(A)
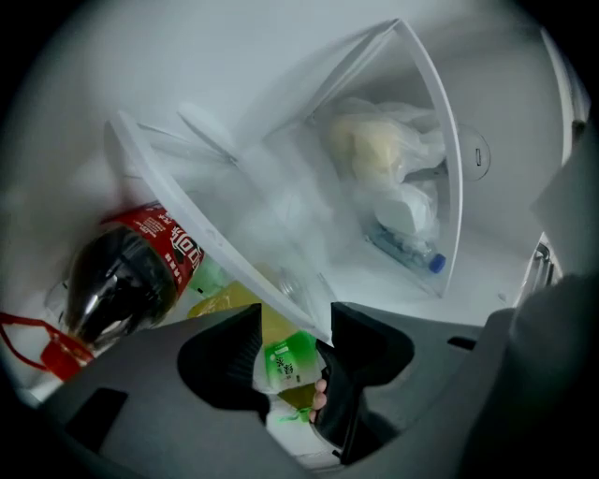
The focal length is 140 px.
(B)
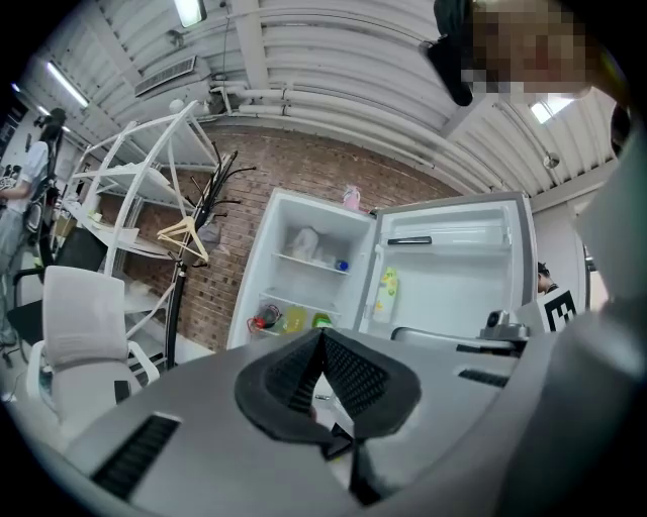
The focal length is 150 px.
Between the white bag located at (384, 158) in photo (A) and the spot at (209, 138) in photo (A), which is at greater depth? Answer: The white bag located at (384, 158) in photo (A)
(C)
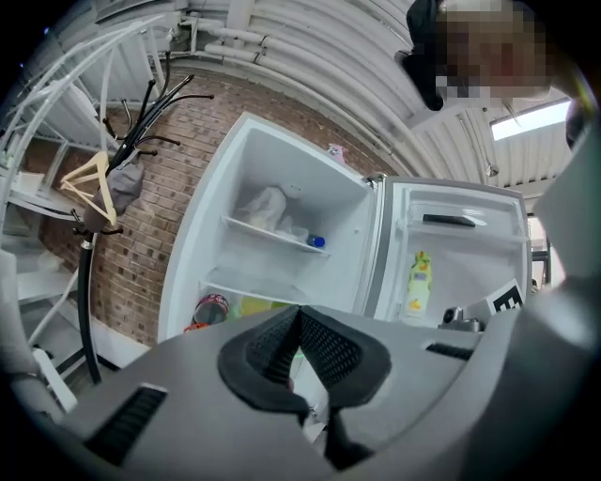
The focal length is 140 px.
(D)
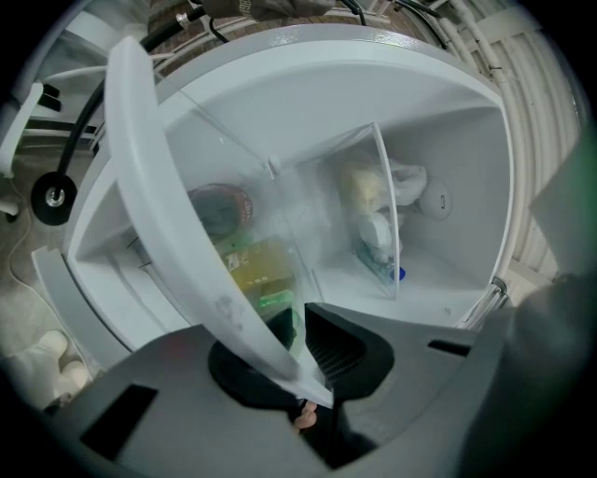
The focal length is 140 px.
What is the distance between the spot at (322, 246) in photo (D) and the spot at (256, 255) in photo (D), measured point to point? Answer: 33.6 centimetres
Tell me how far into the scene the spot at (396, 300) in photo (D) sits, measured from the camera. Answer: 32.0 centimetres
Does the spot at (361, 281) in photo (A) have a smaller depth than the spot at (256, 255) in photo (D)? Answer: No
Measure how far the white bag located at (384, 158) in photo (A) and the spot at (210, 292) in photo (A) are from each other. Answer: 35.4 centimetres
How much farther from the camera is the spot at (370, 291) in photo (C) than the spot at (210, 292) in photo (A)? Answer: 14.2 centimetres
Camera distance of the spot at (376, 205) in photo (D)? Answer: 34.7 centimetres
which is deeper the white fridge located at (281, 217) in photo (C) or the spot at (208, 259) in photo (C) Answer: The white fridge located at (281, 217) in photo (C)
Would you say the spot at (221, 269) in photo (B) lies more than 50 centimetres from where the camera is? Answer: Yes
